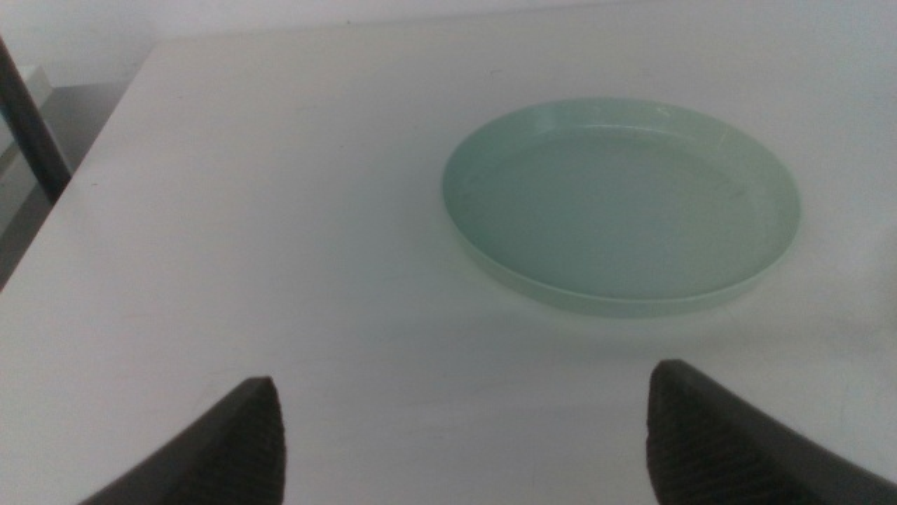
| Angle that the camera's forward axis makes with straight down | 49° |
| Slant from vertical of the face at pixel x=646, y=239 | 90° |
